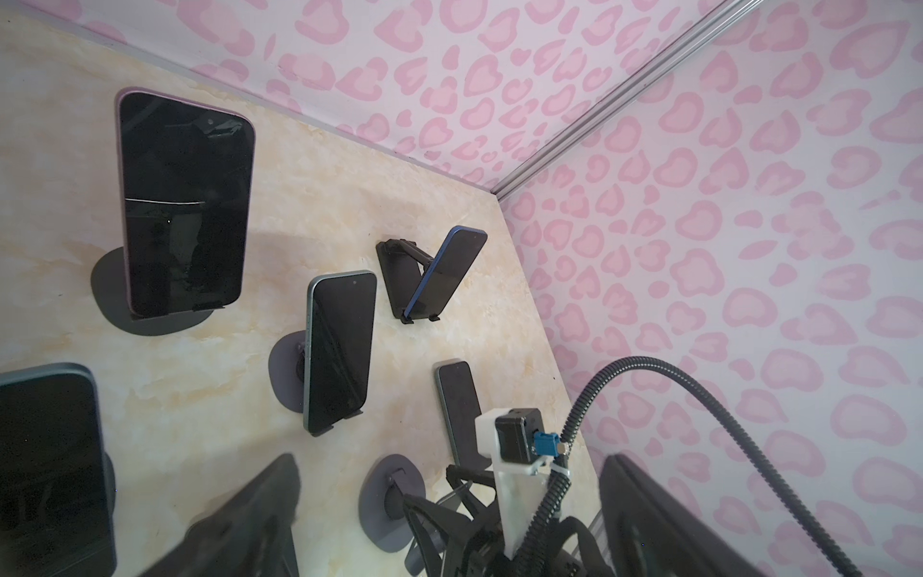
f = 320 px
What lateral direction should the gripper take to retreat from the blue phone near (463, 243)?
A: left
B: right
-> A: left
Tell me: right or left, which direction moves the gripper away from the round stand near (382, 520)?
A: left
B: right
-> B: right
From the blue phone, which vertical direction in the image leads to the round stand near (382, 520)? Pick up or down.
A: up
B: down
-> B: down
